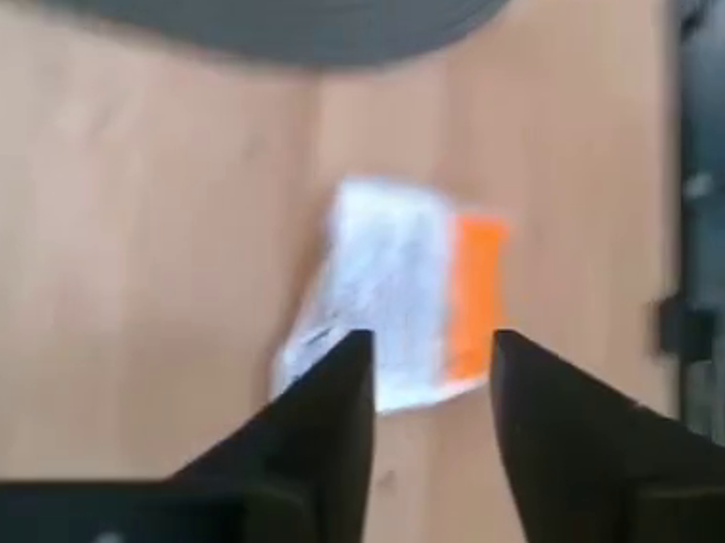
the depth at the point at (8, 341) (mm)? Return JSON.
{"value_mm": 125}

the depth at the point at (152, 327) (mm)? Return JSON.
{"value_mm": 142}

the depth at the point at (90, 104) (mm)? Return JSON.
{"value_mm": 135}

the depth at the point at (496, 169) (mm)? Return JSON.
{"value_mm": 212}

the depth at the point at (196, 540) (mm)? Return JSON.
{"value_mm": 35}

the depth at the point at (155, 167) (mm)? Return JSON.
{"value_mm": 143}

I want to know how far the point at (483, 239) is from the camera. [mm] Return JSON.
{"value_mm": 204}

